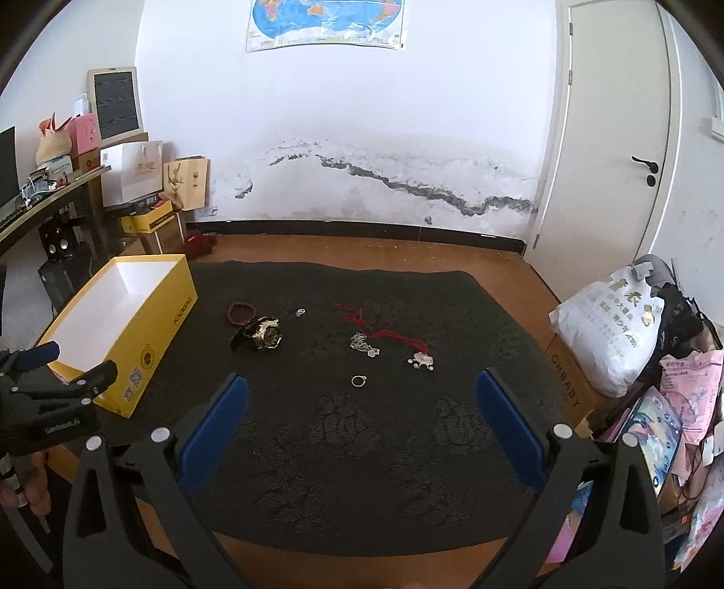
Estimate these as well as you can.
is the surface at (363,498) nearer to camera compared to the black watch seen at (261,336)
yes
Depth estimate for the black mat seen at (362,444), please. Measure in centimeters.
About 31 centimeters from the camera.
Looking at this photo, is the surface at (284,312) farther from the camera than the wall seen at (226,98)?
no
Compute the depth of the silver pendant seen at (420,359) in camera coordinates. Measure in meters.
About 0.43 meters.
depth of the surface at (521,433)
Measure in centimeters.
Looks like 7 centimeters.
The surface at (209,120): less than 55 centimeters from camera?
no
